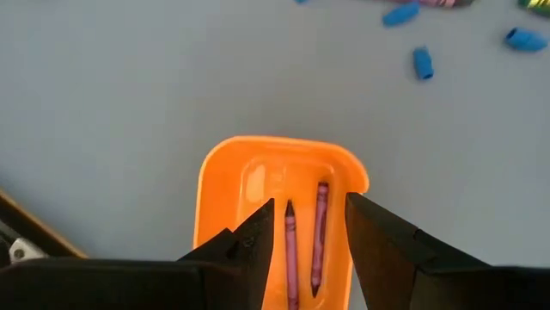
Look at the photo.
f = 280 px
- the surface at <35, 238> z-depth (m): 0.245
- depth reading for the surface at <464, 231> (m): 0.215
- 3D dist the surface at <464, 231> to the surface at <35, 238> (m): 0.363
- the surface at <58, 91> or the surface at <486, 94> in front: surface at <486, 94>
- measured depth of the surface at <276, 52> (m): 0.226
- distance between the surface at <276, 52> and the surface at <463, 12> (m): 0.144
